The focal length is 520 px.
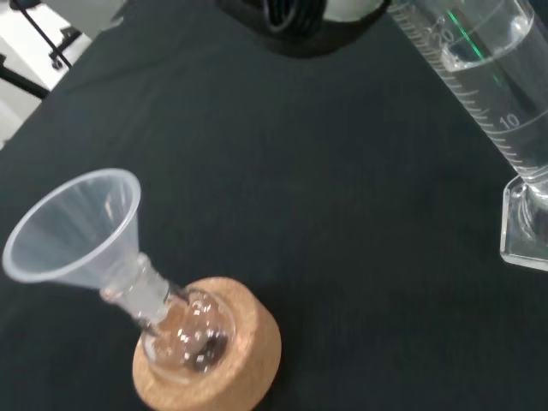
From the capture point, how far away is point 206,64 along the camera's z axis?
588mm

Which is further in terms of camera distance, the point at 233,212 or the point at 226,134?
the point at 226,134

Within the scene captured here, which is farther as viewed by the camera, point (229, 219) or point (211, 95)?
point (211, 95)

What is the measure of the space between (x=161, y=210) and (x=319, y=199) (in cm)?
14.8

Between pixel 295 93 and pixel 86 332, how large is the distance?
260 millimetres

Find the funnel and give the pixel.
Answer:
(77,231)

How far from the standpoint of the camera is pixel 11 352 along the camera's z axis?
15.84 inches

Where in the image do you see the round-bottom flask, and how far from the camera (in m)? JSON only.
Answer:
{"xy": [189, 337], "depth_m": 0.254}

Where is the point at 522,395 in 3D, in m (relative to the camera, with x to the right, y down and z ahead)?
(0.105, 0.081, 0.226)

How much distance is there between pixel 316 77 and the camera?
0.47 m

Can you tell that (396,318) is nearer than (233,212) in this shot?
Yes

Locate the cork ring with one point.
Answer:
[245, 360]

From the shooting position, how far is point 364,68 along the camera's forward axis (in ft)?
1.45

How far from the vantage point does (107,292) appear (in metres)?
0.23

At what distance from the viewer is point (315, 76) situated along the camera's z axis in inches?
18.44

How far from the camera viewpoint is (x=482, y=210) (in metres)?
0.30

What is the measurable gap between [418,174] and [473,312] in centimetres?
10.6

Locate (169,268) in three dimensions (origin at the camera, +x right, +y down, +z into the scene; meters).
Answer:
(-0.079, 0.046, 0.385)

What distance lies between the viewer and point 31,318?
42.0 centimetres

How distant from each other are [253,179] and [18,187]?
1.076ft

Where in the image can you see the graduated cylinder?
[488,94]
